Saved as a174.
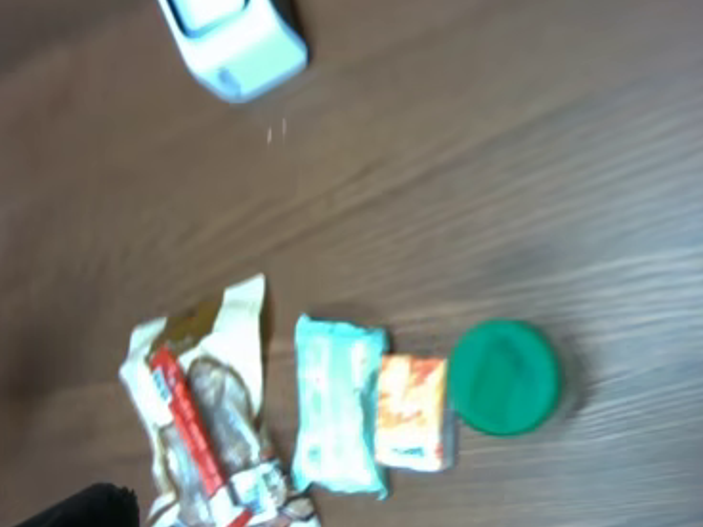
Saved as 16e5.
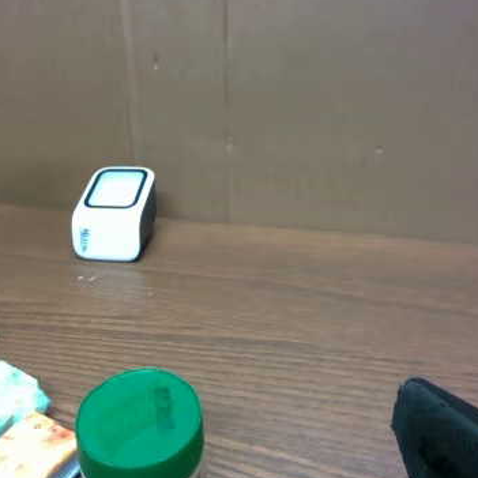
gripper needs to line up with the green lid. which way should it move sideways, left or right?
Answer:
Left
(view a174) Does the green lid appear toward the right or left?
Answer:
Right
